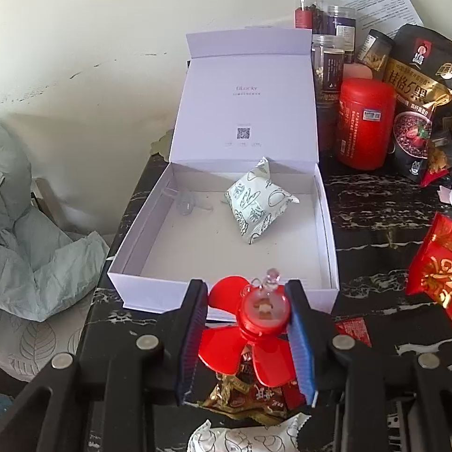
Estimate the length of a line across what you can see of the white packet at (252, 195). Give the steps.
Real size ≈ 7.3 cm
Endpoints: (238, 179), (274, 220)
Apparent size = √((274 − 238)² + (220 − 179)²) = 55 px
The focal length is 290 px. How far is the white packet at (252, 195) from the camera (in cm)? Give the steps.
Distance = focal length × real size ÷ apparent size = 290 × 7.3 ÷ 55 = 38.5 cm
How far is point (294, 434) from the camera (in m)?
0.15
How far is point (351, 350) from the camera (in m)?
0.07
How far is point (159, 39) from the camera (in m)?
0.54
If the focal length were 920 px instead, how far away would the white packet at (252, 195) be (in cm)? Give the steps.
Distance = focal length × real size ÷ apparent size = 920 × 7.3 ÷ 55 = 122.1 cm
